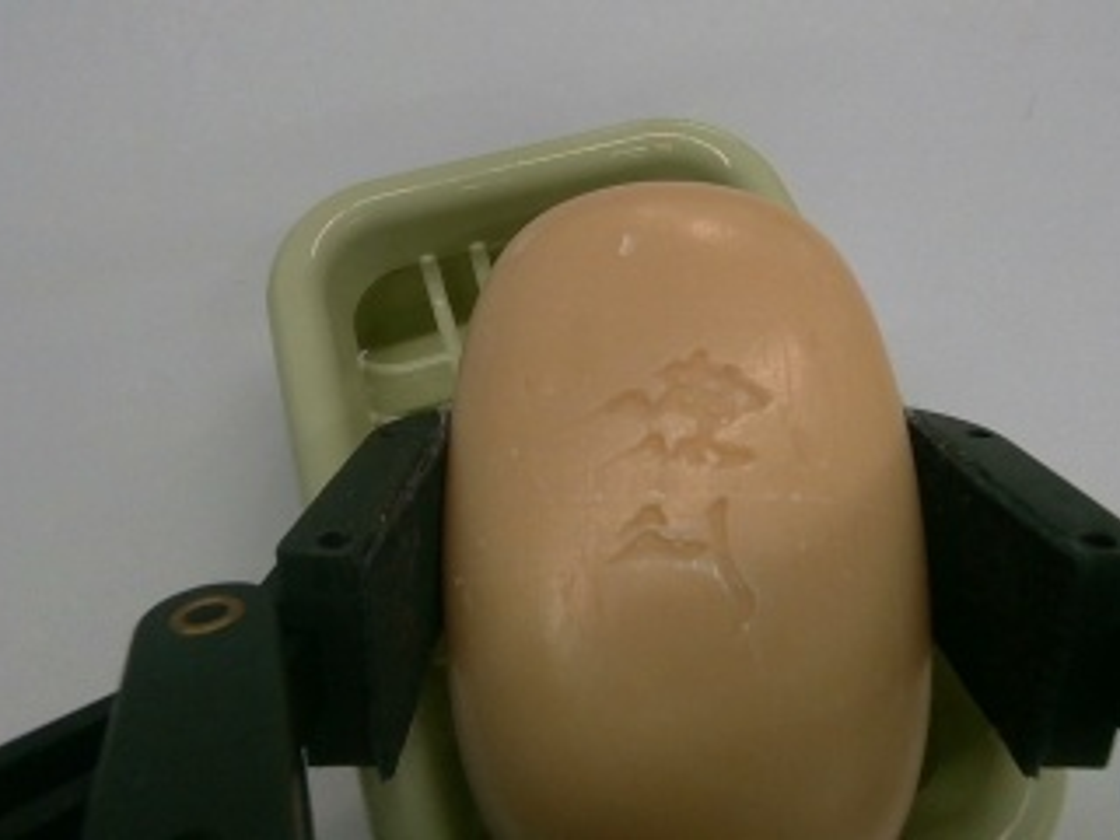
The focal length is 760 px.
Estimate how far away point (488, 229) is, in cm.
13.2
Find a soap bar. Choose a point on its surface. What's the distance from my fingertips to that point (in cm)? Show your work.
Where the fingertips would meet: at (660, 470), depth ≈ 11.4 cm
Soap bar: at (691, 610), depth ≈ 7.2 cm
Forward = object depth − fingertip depth = 7.2 − 11.4 = -4.2 cm
Right of the fingertips ≈ 0.0 cm
Down from the fingertips ≈ 1.1 cm
Distance = √(forward² + right² + down²) = √((-4.2)² + 0.0² + 1.1²) = 4.3 cm
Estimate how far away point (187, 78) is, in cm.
17.4
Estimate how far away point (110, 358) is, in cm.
14.5
